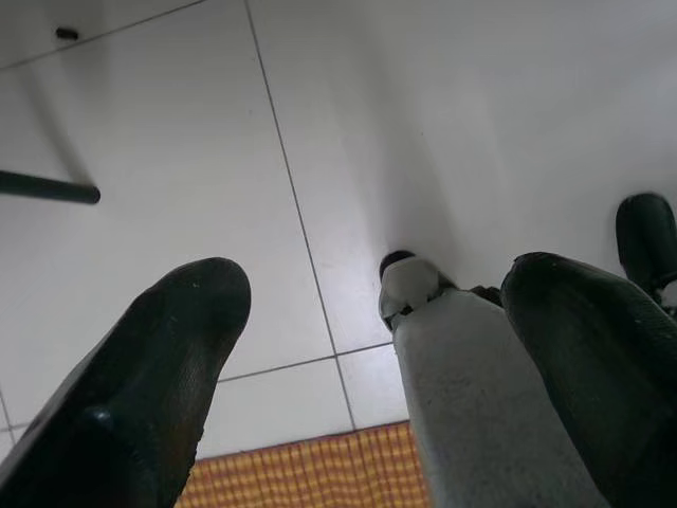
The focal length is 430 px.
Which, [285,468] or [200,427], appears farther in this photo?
[285,468]

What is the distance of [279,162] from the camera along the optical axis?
0.610m

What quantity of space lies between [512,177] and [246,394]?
1.649ft

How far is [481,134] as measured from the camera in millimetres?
582

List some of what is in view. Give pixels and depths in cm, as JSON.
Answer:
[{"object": "pale tiled floor", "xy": [444, 118], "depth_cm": 58.6}]

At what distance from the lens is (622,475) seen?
0.065m

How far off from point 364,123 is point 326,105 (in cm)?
5.9

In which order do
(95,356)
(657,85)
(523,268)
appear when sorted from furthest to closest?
1. (657,85)
2. (523,268)
3. (95,356)

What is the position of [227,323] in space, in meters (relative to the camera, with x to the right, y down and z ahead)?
(-0.024, 0.015, 0.089)

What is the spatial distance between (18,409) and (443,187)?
0.729 m

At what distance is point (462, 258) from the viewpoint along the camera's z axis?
59.6 cm

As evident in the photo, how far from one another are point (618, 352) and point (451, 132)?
1.844 feet

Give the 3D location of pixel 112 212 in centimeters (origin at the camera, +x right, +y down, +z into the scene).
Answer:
(-34.2, -6.0, 63.2)

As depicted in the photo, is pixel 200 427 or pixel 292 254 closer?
pixel 200 427

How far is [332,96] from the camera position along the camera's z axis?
597mm

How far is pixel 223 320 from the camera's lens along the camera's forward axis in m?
0.086

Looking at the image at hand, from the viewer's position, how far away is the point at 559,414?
8.4 centimetres

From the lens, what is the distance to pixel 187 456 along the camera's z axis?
7.4 cm
